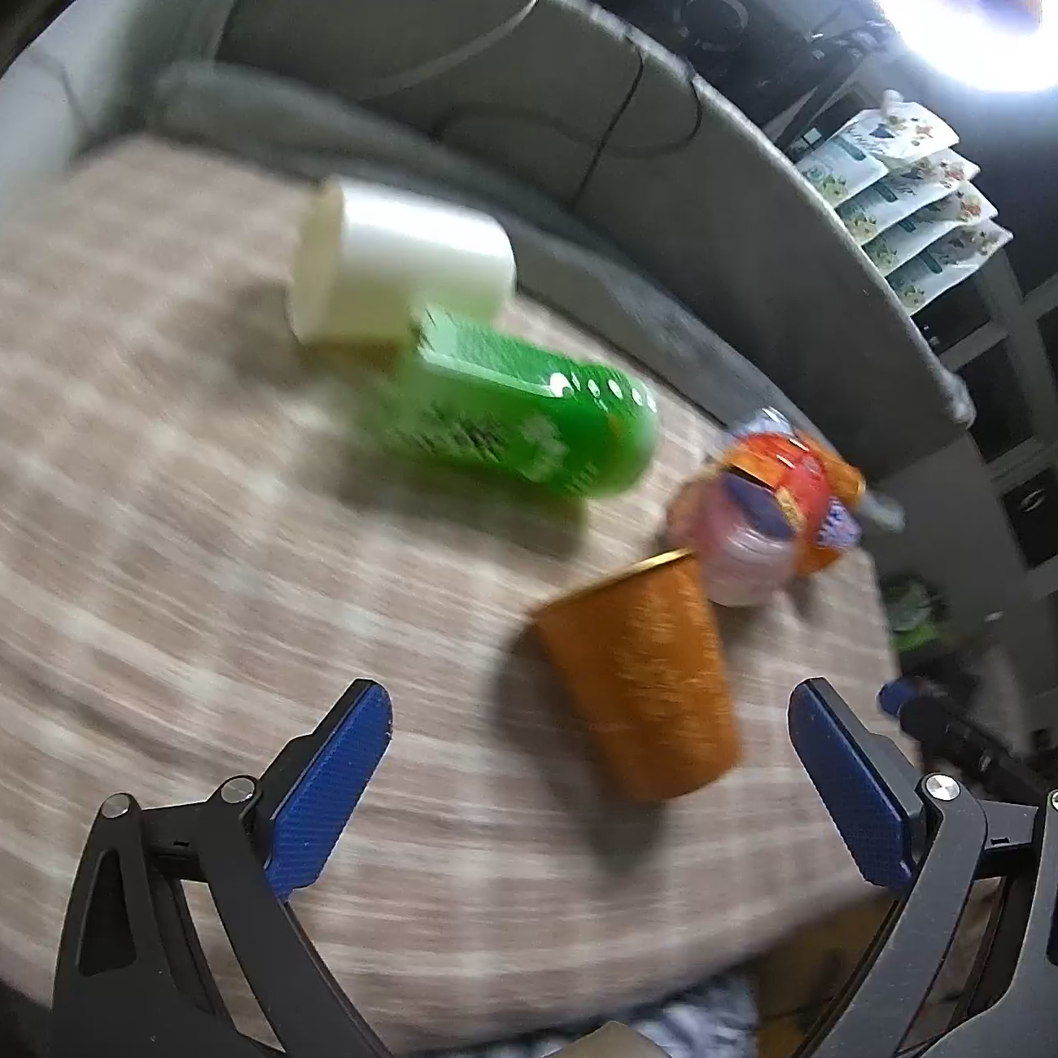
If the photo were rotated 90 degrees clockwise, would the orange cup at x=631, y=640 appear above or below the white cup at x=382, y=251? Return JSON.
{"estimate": "below"}
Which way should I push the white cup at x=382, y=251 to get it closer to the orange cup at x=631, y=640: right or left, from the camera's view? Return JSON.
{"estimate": "right"}
